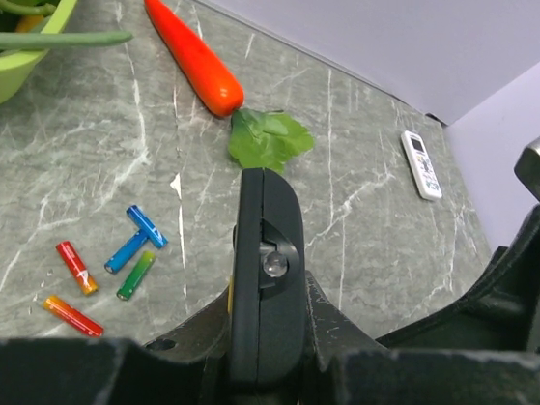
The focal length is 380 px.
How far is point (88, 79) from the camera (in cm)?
35.8
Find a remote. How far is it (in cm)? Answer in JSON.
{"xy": [429, 188], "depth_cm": 62.6}
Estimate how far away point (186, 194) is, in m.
0.37
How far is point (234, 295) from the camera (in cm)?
7.0
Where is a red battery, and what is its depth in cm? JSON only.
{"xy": [88, 285], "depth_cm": 27.6}
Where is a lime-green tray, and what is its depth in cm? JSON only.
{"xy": [9, 71], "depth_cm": 24.2}
